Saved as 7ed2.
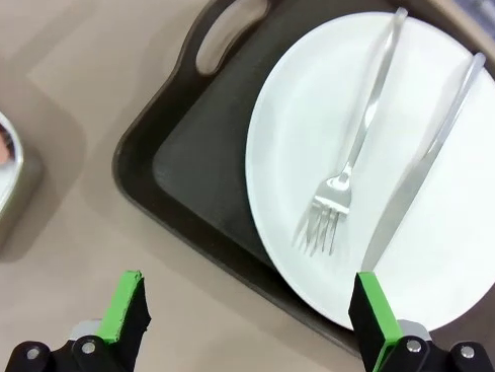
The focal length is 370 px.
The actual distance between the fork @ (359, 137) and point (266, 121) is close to 8 cm.
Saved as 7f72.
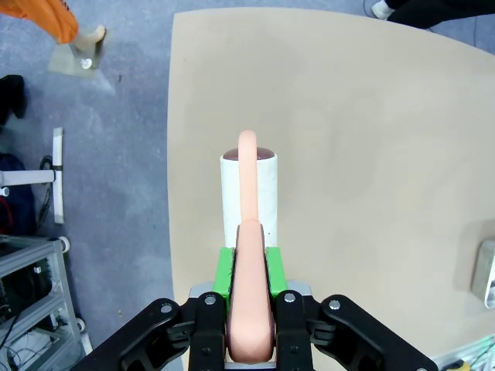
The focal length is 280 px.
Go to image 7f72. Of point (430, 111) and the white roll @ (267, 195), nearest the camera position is the white roll @ (267, 195).
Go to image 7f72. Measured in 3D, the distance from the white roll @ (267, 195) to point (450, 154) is 36 cm.
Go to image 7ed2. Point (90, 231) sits 25 cm from the camera.
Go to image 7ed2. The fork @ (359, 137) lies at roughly 28 cm from the camera.
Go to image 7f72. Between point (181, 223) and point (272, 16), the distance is 33 cm.
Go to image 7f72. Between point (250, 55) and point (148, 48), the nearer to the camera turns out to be point (250, 55).
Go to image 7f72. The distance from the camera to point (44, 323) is 113 cm.
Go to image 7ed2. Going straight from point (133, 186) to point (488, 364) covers 22 cm.
